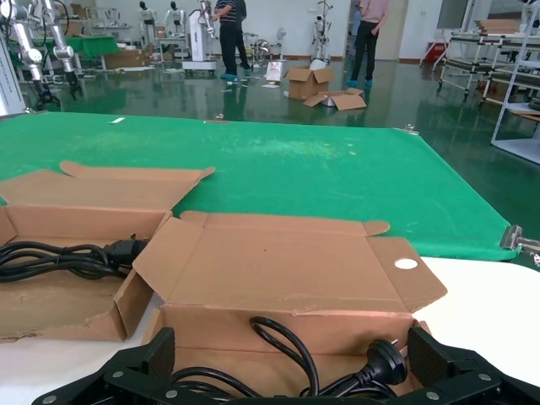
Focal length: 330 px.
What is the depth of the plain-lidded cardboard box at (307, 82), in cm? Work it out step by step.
Actual size ≈ 45.8 cm
Edges: (289, 82), (329, 82)
Apparent size = 329 - 289 = 40 px
Depth = focal length × actual size / apparent size = 330 × 45.8 / 40 = 377.8 cm
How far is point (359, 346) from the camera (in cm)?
32.3
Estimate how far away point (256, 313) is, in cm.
31.0
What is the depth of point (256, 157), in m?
0.732
